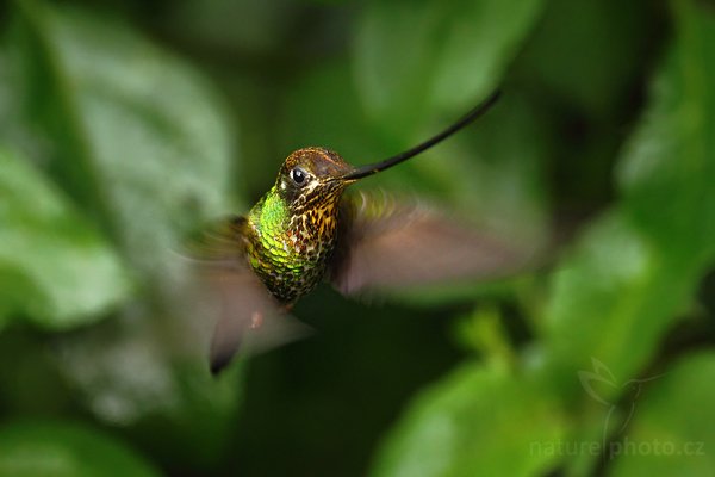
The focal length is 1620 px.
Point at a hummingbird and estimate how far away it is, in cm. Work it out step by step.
Location: (334, 241)
Endpoints: (205, 277), (498, 241)
Span in the image = √((498 − 205)² + (277 − 241)²) = 295 px
Real span ≈ 9.8 cm
Depth = focal length × real span / span in the image = 1620 × 9.8 / 295 = 53.8 cm
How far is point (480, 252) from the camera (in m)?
0.538
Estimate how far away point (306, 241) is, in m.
0.496
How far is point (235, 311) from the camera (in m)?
0.560
